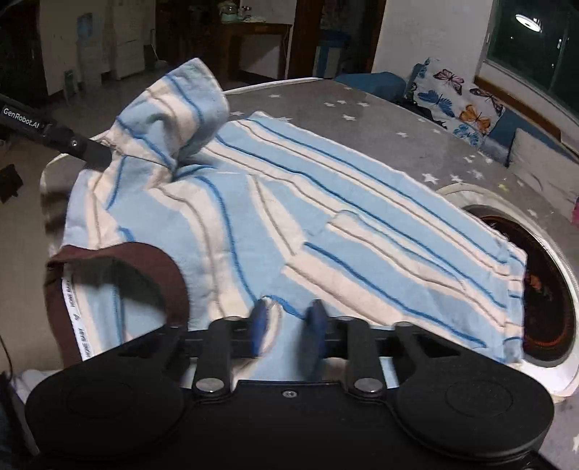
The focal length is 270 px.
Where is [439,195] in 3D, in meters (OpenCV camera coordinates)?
(0.183, -0.057, 0.295)

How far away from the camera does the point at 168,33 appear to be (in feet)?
9.78

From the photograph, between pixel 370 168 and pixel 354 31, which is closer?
pixel 370 168

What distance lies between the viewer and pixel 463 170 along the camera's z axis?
374mm

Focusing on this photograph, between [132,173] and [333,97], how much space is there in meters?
0.47

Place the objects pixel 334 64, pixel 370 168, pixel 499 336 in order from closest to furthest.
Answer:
1. pixel 499 336
2. pixel 370 168
3. pixel 334 64

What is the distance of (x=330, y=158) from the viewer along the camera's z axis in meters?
0.31

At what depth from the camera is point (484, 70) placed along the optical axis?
1.45 m

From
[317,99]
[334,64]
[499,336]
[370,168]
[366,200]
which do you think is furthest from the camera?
[334,64]

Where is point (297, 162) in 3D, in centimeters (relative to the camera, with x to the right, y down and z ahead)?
(0.8, -8.8, 29.3)

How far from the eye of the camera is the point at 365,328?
0.09 m

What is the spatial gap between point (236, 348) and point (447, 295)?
0.16 meters

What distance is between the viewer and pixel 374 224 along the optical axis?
246mm

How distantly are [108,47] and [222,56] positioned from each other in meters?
2.78

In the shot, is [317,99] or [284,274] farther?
[317,99]

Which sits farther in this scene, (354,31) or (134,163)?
(354,31)

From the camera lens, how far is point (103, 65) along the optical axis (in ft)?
8.87

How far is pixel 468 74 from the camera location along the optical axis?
4.308 ft

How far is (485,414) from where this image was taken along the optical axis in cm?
3.7

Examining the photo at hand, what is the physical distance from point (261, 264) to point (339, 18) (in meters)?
4.30

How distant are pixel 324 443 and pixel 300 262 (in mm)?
159

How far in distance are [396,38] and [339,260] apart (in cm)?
214.8

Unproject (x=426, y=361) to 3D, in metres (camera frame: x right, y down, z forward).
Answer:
(0.037, 0.032, 0.062)
